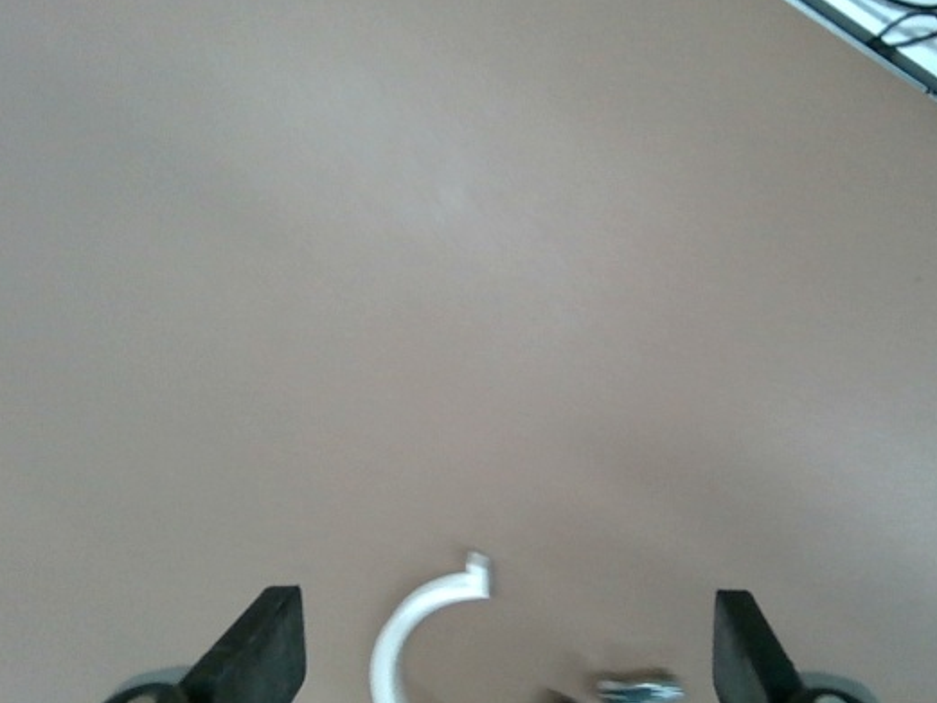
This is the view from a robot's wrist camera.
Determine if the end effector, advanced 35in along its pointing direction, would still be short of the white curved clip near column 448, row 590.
No
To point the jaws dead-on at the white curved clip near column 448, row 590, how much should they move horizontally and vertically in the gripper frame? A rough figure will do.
Left by 7cm and down by 15cm
